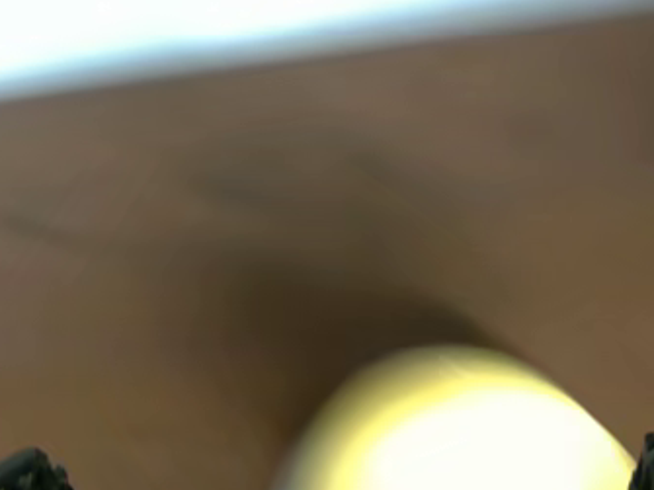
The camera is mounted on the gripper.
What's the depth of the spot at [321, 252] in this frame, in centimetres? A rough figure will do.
35 cm or so.
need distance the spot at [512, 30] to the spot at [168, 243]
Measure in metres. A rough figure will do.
roughly 0.28 m
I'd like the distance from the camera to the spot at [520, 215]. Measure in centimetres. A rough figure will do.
About 37 cm from the camera.
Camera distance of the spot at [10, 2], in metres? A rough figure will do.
About 0.37 m from the camera.
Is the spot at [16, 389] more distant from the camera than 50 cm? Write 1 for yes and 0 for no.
0
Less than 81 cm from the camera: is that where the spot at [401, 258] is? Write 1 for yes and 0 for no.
1
